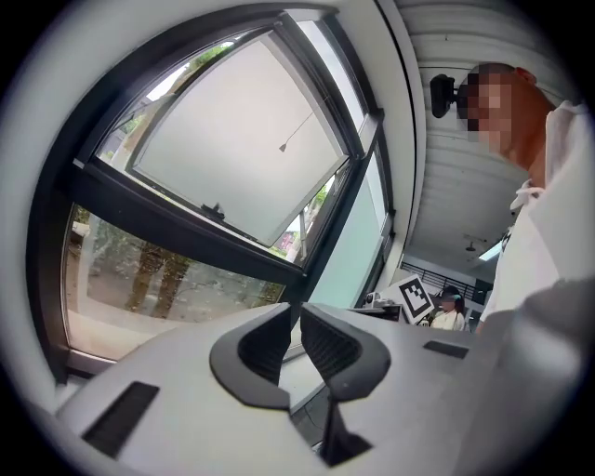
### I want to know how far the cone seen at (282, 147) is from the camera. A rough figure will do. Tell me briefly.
61 centimeters from the camera.

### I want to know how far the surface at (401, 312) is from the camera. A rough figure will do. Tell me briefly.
15 centimeters from the camera.

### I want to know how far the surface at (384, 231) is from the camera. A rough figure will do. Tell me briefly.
212 centimeters from the camera.

